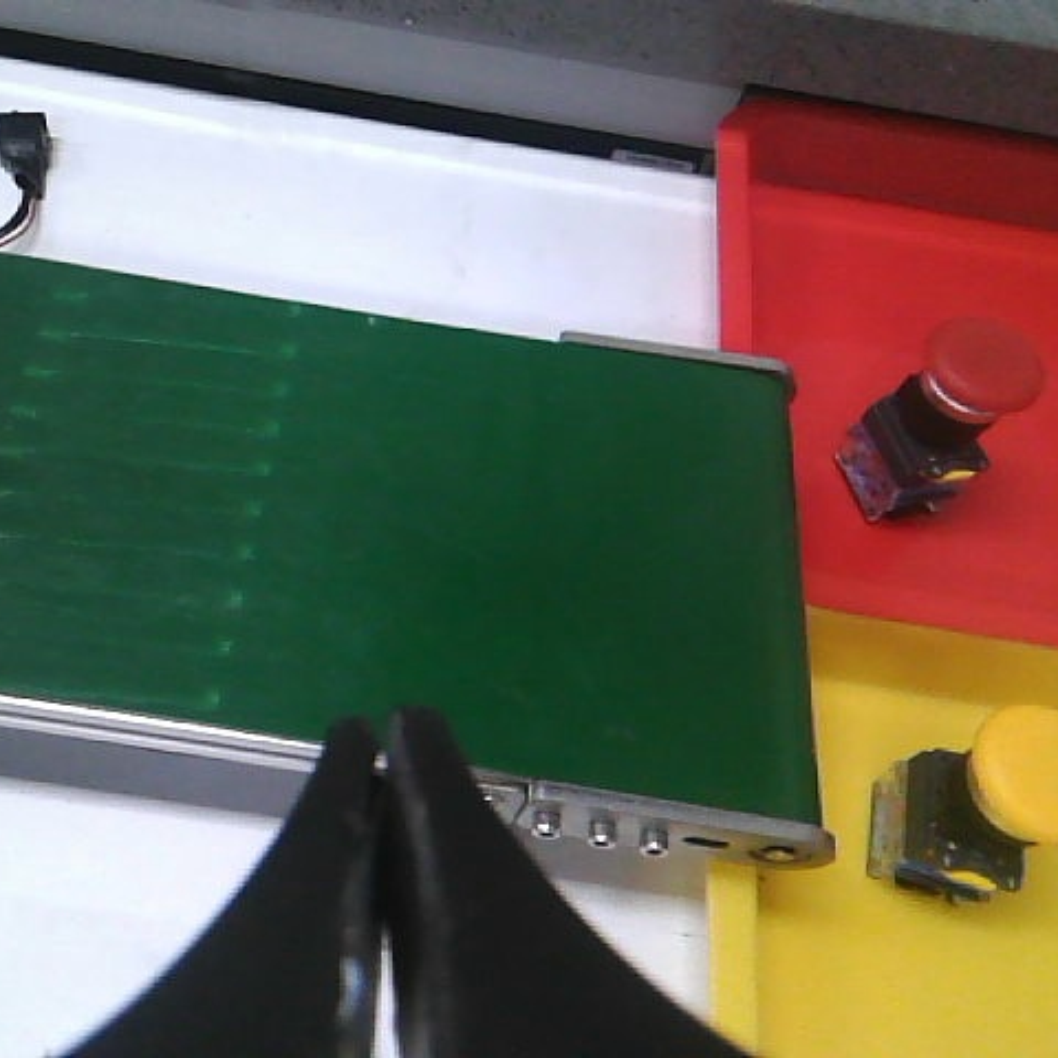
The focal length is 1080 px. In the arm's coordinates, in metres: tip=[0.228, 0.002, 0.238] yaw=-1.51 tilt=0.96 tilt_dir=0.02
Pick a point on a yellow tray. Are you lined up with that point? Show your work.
Yellow tray: at (836, 964)
Where the gripper would land if it went straight down: (368, 1039)
Gap right in the picture ≈ 0.142 m
Gap up in the picture ≈ 0.030 m
Picture right, in the arm's axes = (cos(yaw), sin(yaw)) = (cos(-1.51), sin(-1.51)) = (0.061, -0.998)
Picture up, in the arm's axes = (-sin(yaw), cos(yaw)) = (0.998, 0.061)
Move = gap right × picture right + gap up × picture up = 0.142 × (0.061, -0.998) + 0.030 × (0.998, 0.061) = (0.039, -0.140) m
Goal = tip + move = (0.228, 0.002) + (0.039, -0.140) = (0.267, -0.138) m
Length of the move = √(0.039² + (-0.140)²) = 0.145 m
Lined up (within 0.02 m)? 0.145 ≥ 0.02, so no
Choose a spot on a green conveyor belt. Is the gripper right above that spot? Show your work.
Green conveyor belt: at (155, 497)
Where the gripper would land if it went straight down: (368, 1039)
Gap right in the picture ≈ -0.062 m
Gap up in the picture ≈ 0.141 m
Picture right, in the arm's axes = (cos(yaw), sin(yaw)) = (cos(-1.51), sin(-1.51)) = (0.061, -0.998)
Picture up, in the arm's axes = (-sin(yaw), cos(yaw)) = (0.998, 0.061)
Move = gap right × picture right + gap up × picture up = -0.062 × (0.061, -0.998) + 0.141 × (0.998, 0.061) = (0.137, 0.070) m
Goal = tip + move = (0.228, 0.002) + (0.137, 0.070) = (0.365, 0.072) m
Length of the move = √(0.137² + 0.070²) = 0.154 m
Lined up (within 0.02 m)? 0.154 ≥ 0.02, so no
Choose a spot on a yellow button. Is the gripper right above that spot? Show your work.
Yellow button: at (1032, 754)
Where the gripper would land if it went straight down: (368, 1039)
Gap right in the picture ≈ 0.174 m
Gap up in the picture ≈ 0.067 m
Picture right, in the arm's axes = (cos(yaw), sin(yaw)) = (cos(-1.51), sin(-1.51)) = (0.061, -0.998)
Picture up, in the arm's axes = (-sin(yaw), cos(yaw)) = (0.998, 0.061)
Move = gap right × picture right + gap up × picture up = 0.174 × (0.061, -0.998) + 0.067 × (0.998, 0.061) = (0.077, -0.170) m
Goal = tip + move = (0.228, 0.002) + (0.077, -0.170) = (0.305, -0.168) m
Length of the move = √(0.077² + (-0.170)²) = 0.187 m
Lined up (within 0.02 m)? 0.187 ≥ 0.02, so no
